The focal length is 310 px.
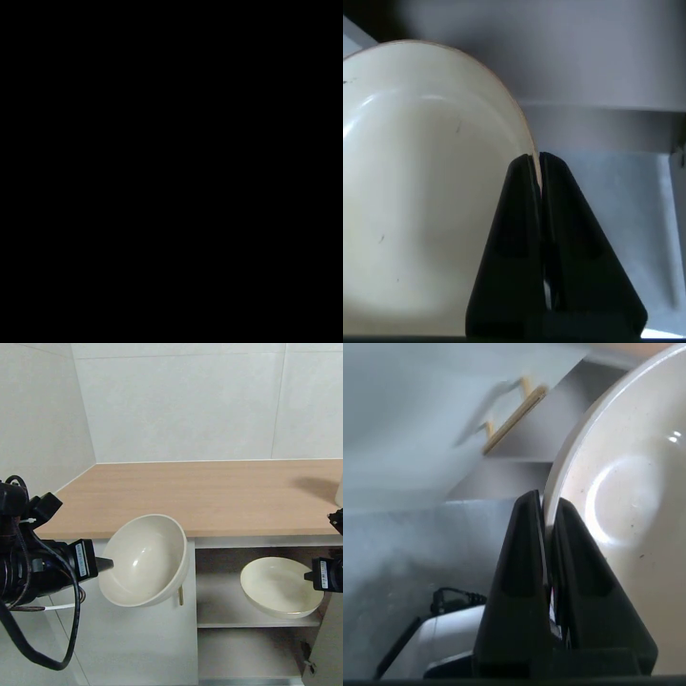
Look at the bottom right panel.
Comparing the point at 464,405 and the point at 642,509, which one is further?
the point at 464,405

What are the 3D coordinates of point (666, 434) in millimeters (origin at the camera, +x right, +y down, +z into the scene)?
(74, -39, 150)

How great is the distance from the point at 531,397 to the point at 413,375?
108 mm

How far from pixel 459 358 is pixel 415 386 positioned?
0.160 feet

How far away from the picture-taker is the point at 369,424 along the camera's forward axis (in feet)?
1.00

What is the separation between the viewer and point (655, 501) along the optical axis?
0.16 m

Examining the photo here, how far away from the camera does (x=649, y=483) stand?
161 mm

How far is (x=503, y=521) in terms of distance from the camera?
1.00 meters

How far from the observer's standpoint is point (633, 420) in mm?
139

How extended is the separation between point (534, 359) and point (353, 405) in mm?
158

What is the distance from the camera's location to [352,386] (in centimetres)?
24.0

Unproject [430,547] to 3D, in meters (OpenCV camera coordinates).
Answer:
(-0.239, 0.094, 0.896)

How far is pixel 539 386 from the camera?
28.8 cm

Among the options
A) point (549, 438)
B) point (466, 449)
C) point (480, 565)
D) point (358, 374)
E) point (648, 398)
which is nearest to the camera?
point (648, 398)

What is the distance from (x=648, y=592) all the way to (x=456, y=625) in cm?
55.2

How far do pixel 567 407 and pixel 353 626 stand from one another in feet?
2.45

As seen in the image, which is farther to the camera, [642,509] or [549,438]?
[549,438]

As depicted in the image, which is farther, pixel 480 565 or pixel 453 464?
pixel 480 565

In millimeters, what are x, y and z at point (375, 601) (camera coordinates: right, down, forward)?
(-362, 228, 811)

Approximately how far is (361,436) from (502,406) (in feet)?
0.50

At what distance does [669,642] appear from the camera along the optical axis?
0.484 ft

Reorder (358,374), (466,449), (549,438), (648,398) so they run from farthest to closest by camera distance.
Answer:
1. (549,438)
2. (466,449)
3. (358,374)
4. (648,398)

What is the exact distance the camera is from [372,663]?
0.79 metres
